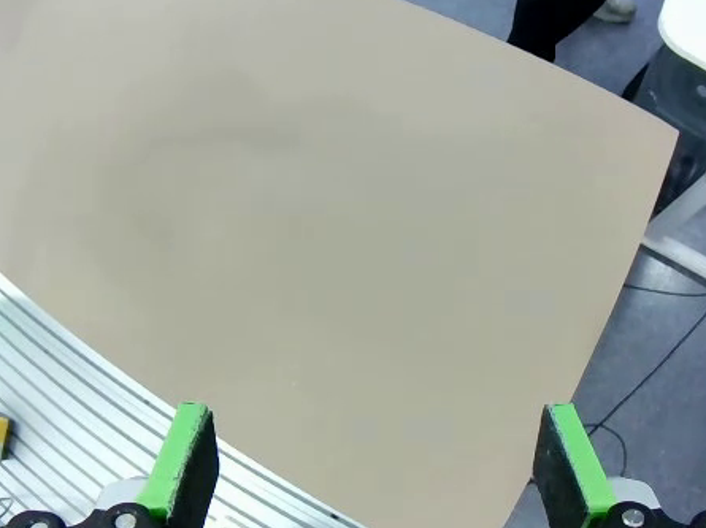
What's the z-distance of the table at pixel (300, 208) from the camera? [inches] 26.3in
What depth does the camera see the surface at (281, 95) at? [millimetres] 707mm
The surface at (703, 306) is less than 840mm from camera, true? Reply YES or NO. NO
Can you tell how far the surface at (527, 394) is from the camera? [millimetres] 594mm
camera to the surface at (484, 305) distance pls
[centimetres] 62.1cm
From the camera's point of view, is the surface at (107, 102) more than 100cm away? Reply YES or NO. NO
